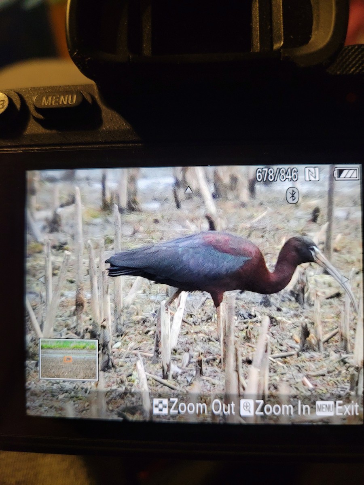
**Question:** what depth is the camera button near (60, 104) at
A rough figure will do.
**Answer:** About 7 cm from the camera.

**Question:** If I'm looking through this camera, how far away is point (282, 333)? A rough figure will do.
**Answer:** Somewhere near 7 cm.

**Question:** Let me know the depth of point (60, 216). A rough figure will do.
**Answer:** About 7 cm from the camera.

